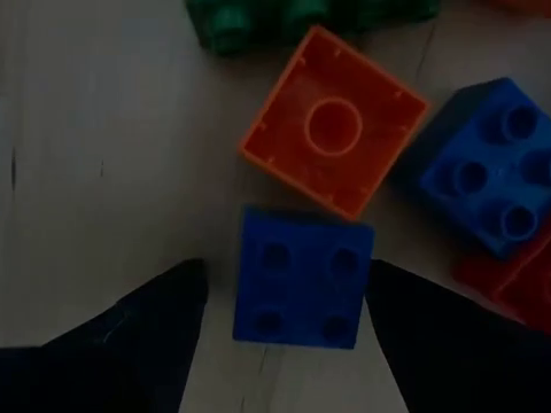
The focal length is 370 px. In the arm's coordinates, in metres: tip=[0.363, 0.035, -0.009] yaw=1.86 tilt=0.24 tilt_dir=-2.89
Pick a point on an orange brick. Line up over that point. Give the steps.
Orange brick: pixel (340, 116)
Where the gripper would land: (290, 272)
Offset right in the image ≈ 0.008 m
Offset up in the image ≈ 0.042 m
Image right, in the arm's axes = (cos(yaw), sin(yaw)) = (cos(1.86), sin(1.86)) = (-0.285, 0.958)
Image up, in the arm's axes = (-sin(yaw), cos(yaw)) = (-0.958, -0.285)
Move = offset right × image right + offset up × image up = 0.008 × (-0.285, 0.958) + 0.042 × (-0.958, -0.285) = (-0.043, -0.004) m
New position = tip + move = (0.363, 0.035) + (-0.043, -0.004) = (0.320, 0.031) m
Distance to move = √((-0.043)² + (-0.004)²) = 0.043 m
Lined up to begin with (within 0.02 m)? 0.043 ≥ 0.02, so no
